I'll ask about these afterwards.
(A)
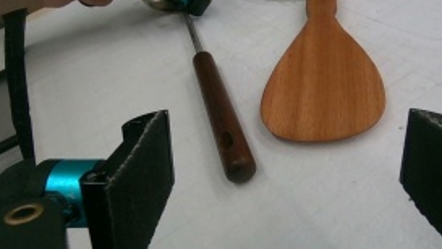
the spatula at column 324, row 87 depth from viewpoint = 215 mm
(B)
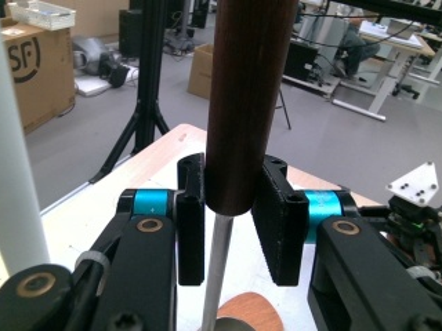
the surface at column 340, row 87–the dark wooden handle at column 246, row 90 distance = 3762 mm
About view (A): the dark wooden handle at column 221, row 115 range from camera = 220 mm
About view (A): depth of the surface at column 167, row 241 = 184 mm
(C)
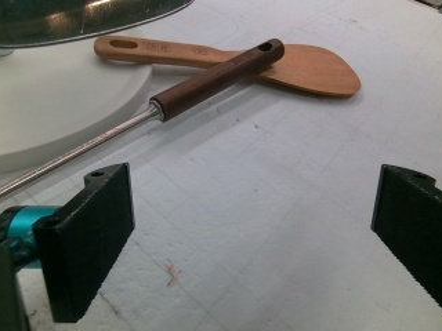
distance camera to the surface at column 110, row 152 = 178 mm
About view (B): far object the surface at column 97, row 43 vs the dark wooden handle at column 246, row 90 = the surface at column 97, row 43
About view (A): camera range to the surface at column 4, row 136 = 1570 mm
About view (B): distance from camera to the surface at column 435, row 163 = 2386 mm
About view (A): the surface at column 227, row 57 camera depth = 292 mm
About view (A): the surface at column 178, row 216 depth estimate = 193 mm
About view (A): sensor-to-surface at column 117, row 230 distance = 72 mm
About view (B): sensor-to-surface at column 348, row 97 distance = 3250 mm
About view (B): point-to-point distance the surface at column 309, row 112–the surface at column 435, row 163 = 1014 mm
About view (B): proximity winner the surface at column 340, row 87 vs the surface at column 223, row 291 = the surface at column 223, row 291
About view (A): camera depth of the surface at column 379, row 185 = 167 mm
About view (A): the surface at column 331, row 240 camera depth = 156 mm
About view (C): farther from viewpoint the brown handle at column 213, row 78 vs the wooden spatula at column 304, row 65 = the wooden spatula
